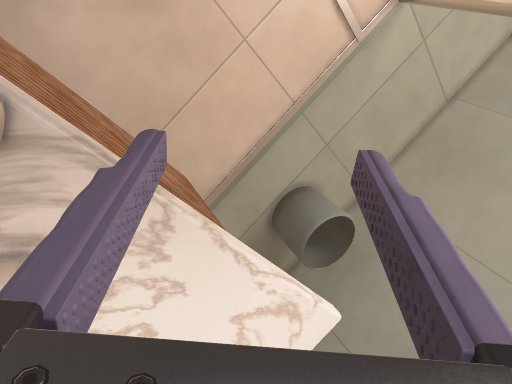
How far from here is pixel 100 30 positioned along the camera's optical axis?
106.2cm

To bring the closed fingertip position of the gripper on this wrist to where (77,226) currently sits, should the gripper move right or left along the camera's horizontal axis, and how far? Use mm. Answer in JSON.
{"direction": "left", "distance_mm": 48}

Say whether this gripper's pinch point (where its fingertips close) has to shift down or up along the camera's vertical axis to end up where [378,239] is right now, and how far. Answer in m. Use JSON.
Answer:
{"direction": "down", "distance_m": 0.031}

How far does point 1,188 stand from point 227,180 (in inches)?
47.45

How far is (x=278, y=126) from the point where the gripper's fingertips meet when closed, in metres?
1.34

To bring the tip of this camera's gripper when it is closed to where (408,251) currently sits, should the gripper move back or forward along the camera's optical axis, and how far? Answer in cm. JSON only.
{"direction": "back", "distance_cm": 6.0}

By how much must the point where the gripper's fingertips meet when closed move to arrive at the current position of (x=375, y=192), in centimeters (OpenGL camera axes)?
(4.1, -1.5, 2.9)

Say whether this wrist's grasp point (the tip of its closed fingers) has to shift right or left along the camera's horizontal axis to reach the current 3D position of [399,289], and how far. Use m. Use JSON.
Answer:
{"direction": "right", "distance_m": 0.039}

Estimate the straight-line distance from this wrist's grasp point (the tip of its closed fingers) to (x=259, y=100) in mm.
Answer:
1275

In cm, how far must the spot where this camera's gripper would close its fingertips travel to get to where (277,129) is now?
134.5

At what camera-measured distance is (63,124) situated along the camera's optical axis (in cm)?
30.0

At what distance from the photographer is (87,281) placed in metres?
0.09

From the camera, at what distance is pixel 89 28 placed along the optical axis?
1.05 m

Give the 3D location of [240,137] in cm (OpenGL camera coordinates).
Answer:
(-5.8, 20.3, -143.9)

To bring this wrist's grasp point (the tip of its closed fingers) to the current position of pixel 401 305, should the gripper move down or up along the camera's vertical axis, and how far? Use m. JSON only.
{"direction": "down", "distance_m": 0.047}

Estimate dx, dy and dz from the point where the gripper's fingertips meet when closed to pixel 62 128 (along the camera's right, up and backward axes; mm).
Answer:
(-150, 34, -128)

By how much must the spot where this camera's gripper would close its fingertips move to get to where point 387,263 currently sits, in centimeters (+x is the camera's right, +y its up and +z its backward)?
(3.8, -3.7, 4.8)

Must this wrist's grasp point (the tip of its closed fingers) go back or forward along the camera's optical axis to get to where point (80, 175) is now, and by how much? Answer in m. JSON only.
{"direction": "forward", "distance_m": 0.148}

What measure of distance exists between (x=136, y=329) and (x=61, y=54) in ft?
2.96

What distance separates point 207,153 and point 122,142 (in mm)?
654
